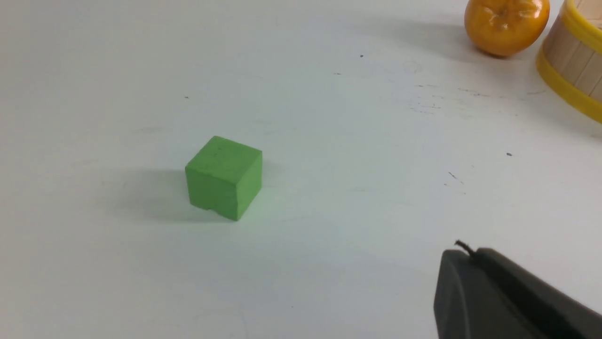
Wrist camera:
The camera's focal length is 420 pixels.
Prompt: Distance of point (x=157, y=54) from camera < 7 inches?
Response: No

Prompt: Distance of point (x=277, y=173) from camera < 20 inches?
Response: Yes

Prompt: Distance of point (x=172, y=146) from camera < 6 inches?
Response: No

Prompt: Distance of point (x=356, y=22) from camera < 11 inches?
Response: No

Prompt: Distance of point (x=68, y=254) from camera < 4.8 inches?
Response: No

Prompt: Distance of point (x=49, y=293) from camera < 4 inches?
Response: No

